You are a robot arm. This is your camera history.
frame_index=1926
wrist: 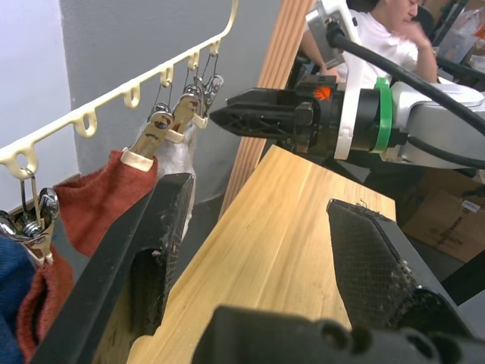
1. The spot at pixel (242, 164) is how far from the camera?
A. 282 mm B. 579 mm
B.
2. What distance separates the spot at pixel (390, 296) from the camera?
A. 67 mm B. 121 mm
A.
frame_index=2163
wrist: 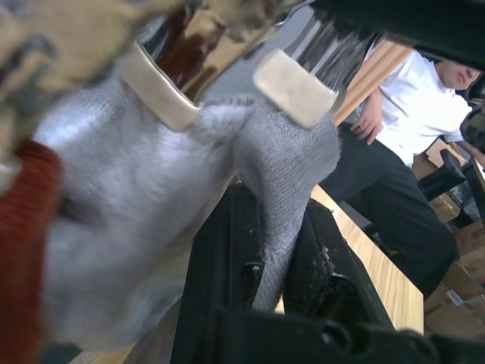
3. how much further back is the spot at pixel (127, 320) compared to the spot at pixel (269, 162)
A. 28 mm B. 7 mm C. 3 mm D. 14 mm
A.
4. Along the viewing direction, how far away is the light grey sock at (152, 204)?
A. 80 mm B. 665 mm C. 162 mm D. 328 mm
A.
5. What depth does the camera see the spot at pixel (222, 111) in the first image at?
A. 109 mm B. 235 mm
B.
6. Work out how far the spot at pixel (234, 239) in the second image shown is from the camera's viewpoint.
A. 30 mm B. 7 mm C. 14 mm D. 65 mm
D.
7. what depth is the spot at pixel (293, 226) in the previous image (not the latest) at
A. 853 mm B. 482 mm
B.
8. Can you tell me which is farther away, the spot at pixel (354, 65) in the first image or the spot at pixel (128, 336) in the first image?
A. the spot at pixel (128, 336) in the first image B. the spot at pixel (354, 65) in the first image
B.
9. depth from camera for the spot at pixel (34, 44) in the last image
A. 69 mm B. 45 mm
A.
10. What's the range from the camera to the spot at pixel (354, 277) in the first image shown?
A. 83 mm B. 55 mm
A.
